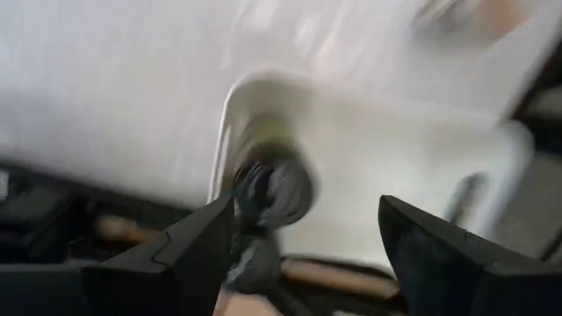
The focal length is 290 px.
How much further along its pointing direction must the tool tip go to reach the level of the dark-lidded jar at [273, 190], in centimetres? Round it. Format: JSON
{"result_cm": 8}

